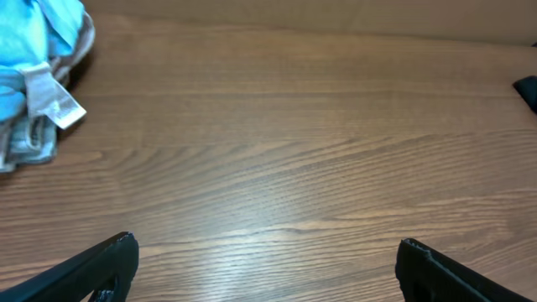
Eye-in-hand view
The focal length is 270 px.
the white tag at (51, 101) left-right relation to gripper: left
